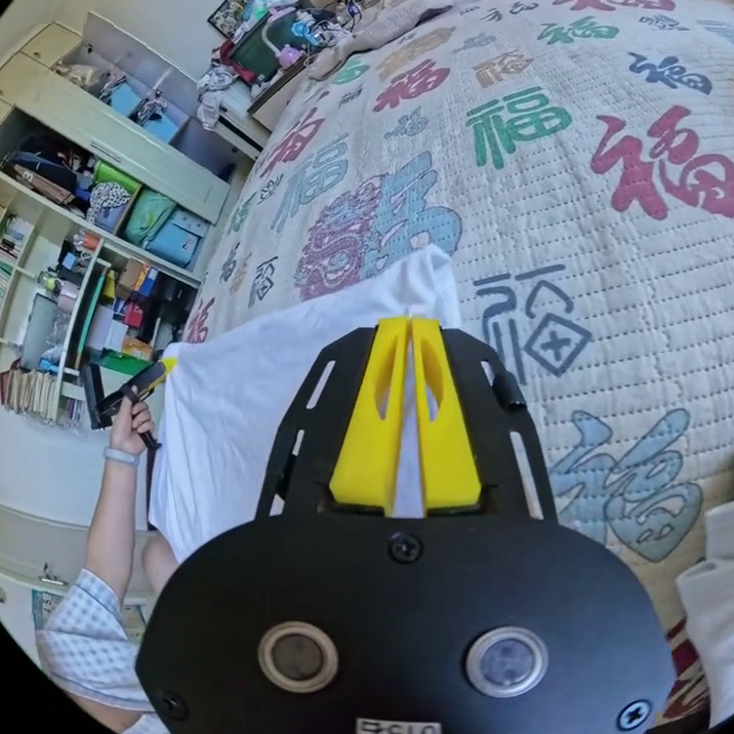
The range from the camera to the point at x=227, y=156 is 218.8 cm.
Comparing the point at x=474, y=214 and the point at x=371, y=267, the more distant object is the point at x=371, y=267.
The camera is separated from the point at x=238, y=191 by 218.7 cm.
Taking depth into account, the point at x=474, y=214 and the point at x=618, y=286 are 12.4 cm apart.
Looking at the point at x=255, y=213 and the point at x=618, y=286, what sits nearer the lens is the point at x=618, y=286.
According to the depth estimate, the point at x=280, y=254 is 37.1 cm from the camera.
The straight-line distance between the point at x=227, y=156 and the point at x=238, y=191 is 50.5 cm.
